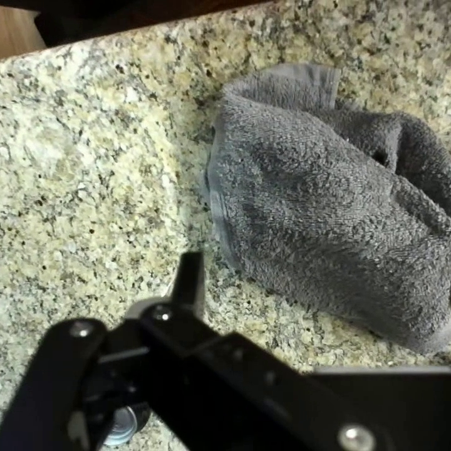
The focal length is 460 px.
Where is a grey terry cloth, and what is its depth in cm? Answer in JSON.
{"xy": [350, 208], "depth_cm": 32.5}
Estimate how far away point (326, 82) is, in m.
0.386
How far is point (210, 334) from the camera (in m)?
0.104
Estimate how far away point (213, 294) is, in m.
0.477
